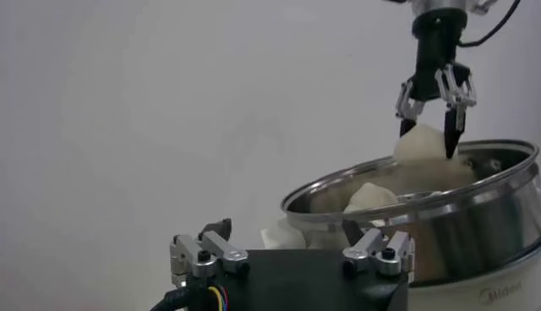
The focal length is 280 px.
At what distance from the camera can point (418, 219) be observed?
0.225m

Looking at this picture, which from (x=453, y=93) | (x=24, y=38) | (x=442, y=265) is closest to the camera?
(x=442, y=265)

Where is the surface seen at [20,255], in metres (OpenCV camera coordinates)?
(-0.557, 0.215, 0.608)

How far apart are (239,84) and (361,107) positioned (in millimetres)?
307

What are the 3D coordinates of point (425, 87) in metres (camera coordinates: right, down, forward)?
(0.218, -0.101, 0.395)

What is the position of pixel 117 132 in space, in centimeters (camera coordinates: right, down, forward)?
(-35.0, -5.8, 62.2)

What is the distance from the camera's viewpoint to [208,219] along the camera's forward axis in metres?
0.660

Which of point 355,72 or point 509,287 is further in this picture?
point 355,72

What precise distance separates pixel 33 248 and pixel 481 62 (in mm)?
1167

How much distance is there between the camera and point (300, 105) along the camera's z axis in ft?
2.221

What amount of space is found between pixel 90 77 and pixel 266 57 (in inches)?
15.56

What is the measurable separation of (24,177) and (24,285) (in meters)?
0.239

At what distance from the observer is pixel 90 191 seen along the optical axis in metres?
0.620

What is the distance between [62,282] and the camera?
24.48 inches

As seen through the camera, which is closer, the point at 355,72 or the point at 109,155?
the point at 109,155

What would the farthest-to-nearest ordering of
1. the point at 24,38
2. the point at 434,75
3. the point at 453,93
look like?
1. the point at 24,38
2. the point at 434,75
3. the point at 453,93

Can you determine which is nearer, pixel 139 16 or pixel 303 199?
pixel 303 199

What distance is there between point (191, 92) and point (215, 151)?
14.7 cm

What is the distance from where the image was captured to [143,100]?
0.626 metres

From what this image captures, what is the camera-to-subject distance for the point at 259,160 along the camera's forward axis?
0.670 meters

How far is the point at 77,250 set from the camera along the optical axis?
2.043 ft

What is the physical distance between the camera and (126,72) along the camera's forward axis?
0.617 m

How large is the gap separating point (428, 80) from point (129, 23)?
24.16 inches
